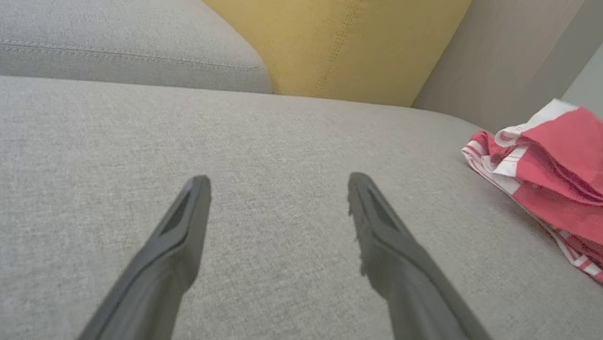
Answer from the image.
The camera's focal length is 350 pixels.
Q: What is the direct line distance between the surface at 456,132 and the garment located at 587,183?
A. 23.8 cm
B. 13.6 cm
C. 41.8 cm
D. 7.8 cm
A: A
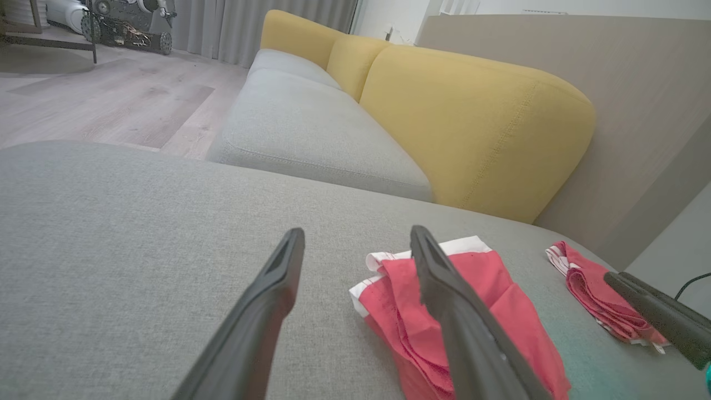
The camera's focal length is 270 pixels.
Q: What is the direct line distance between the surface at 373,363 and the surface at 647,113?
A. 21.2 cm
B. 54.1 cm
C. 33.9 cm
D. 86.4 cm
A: D
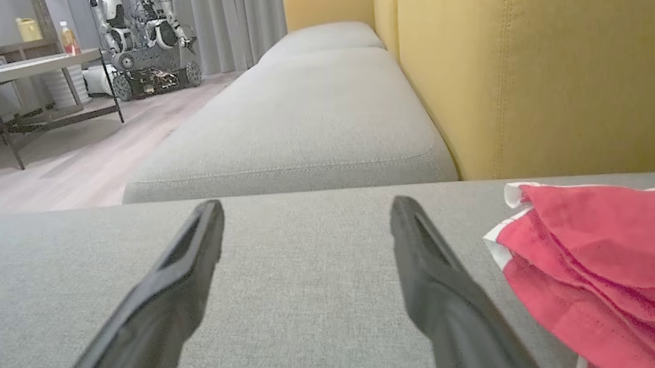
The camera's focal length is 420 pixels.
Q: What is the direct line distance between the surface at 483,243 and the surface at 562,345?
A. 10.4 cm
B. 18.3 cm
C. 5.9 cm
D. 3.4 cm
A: A
